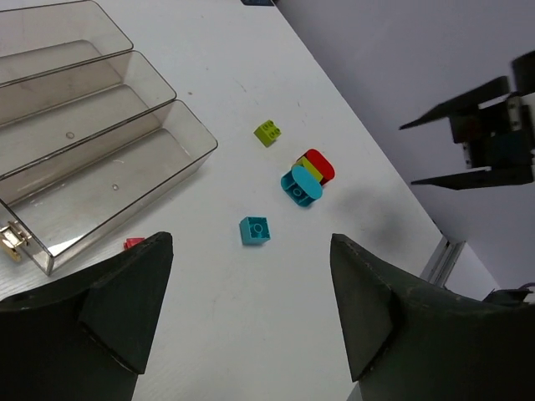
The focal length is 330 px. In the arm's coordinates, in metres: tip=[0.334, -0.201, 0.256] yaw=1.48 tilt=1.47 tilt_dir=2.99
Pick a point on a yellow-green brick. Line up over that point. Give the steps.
Yellow-green brick: pixel (266, 133)
Spot straight below the gripper: (128, 331)
Offset right in the picture ~ 0.141 m
Offset up in the picture ~ 0.316 m
Picture right, in the arm's axes = (cos(yaw), sin(yaw)) = (cos(1.48), sin(1.48)) = (0.091, 0.996)
Picture up, in the arm's axes = (-sin(yaw), cos(yaw)) = (-0.996, 0.091)
Move = offset right * picture right + offset up * picture up = 0.141 * (0.091, 0.996) + 0.316 * (-0.996, 0.091) = (-0.302, 0.169) m
Target = tip + move = (0.334, -0.201) + (-0.302, 0.169) = (0.032, -0.032) m
Length of the move = sqrt((-0.302)**2 + 0.169**2) = 0.346 m
Already lined up (within 0.02 m)? 0.346 >= 0.02, so no
